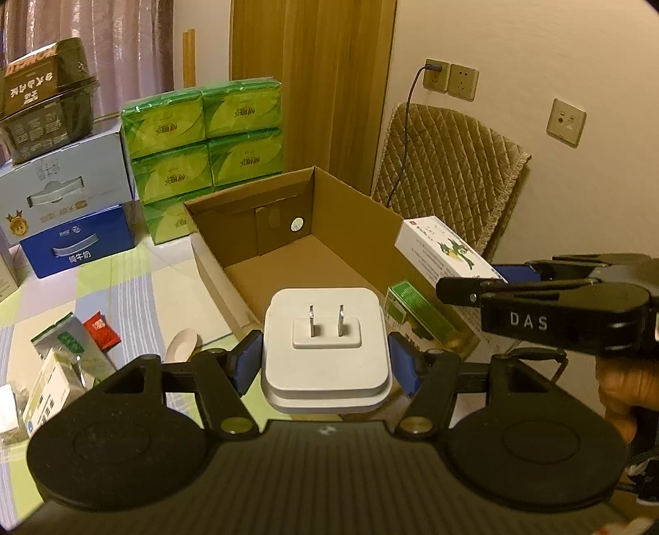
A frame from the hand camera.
In reality, the white plug adapter @ [325, 350] is 5.5 cm wide.
The distance between the lens and the green packet @ [177, 171] is 44.2 cm.
The distance between the lens and the small red packet @ [106, 338] is 32.3 cm.
The distance between the camera and the white plug adapter @ [325, 350] comes out to 13.1 cm.
